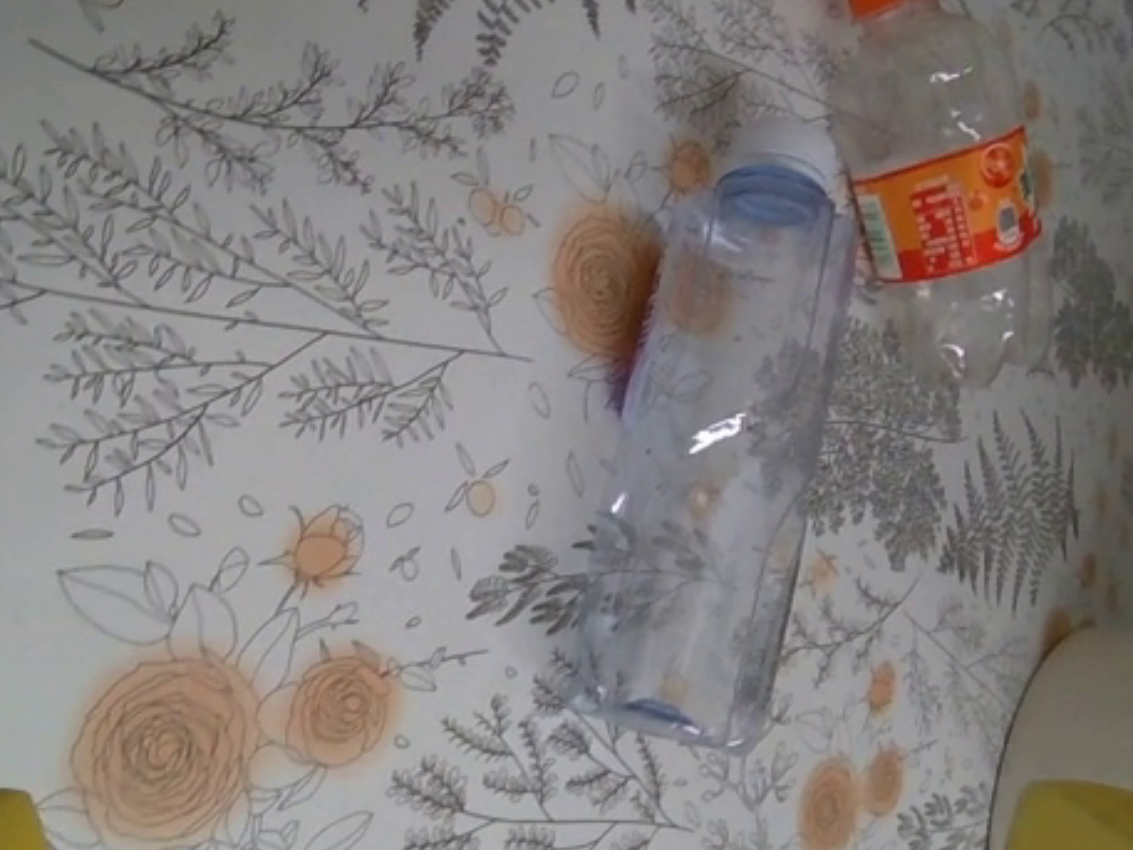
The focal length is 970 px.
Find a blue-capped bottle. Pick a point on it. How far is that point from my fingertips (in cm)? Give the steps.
Where the fingertips would meet: pixel (525, 830), depth ≈ 9.4 cm
Blue-capped bottle: pixel (700, 526), depth ≈ 25.0 cm
Forward = object depth - fingertip depth = 25.0 - 9.4 = 15.6 cm
Right of the fingertips ≈ 4.8 cm
Down from the fingertips ≈ -2.2 cm
Straight-line distance = √(forward² + right² + down²) = √(15.6² + 4.8² + (-2.2)²) = 16.5 cm
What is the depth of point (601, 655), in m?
0.264
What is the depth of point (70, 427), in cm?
19.1
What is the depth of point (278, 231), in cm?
22.0
